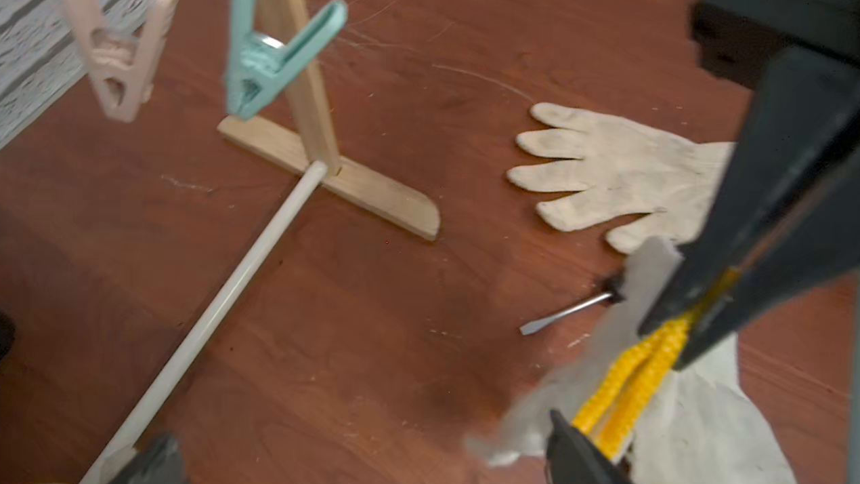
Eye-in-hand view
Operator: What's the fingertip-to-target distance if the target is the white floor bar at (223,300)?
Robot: 27.6 cm
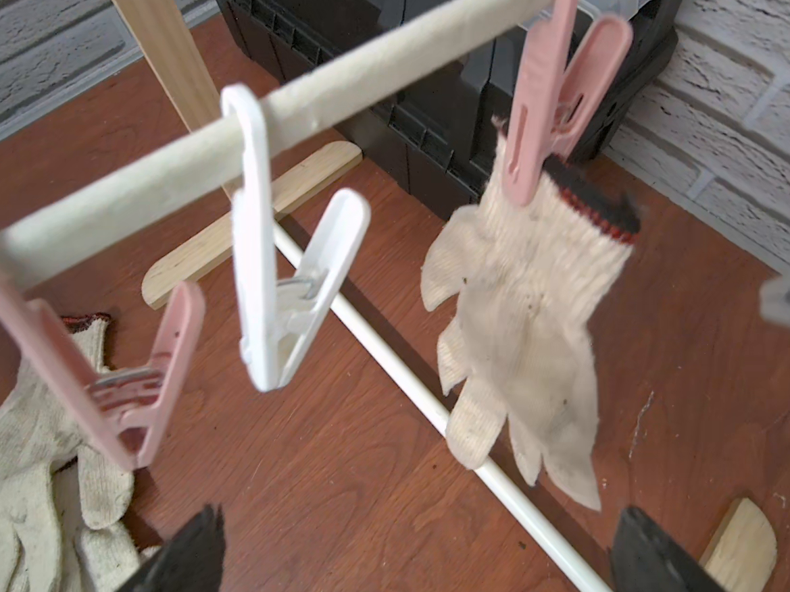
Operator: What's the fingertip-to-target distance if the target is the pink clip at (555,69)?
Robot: 12.2 cm
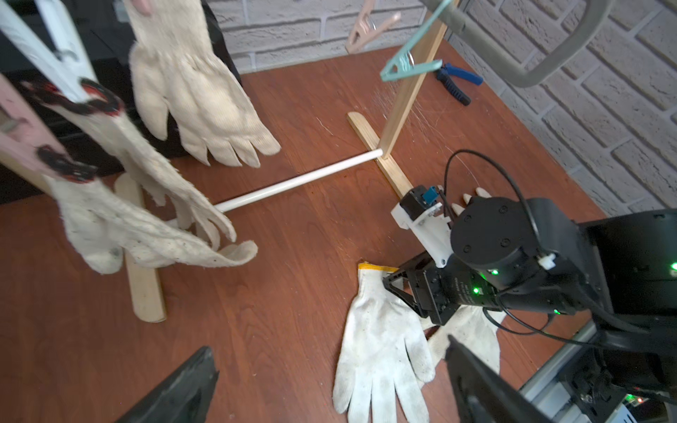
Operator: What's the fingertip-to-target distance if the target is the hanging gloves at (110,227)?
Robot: 21.0 cm
